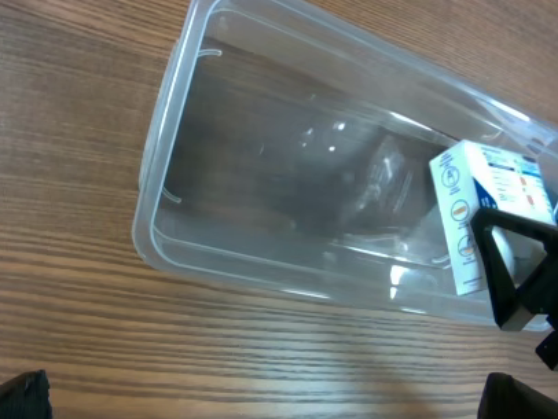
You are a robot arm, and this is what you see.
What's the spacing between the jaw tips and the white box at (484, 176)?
27.3 centimetres.

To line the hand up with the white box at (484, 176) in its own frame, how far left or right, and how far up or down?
15.1 centimetres right and 2.6 centimetres down.

